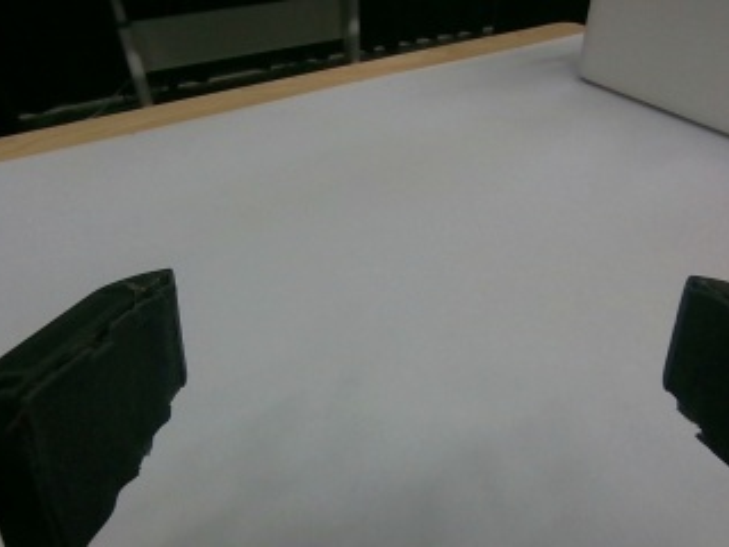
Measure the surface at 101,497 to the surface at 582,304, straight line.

0.214 m

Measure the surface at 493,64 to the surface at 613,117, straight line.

0.146 m

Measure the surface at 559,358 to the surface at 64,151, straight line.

0.351 m

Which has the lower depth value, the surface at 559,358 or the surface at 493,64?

The surface at 559,358

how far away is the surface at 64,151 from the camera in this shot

0.354 m

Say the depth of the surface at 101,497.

0.069 m

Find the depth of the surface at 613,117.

0.387 m

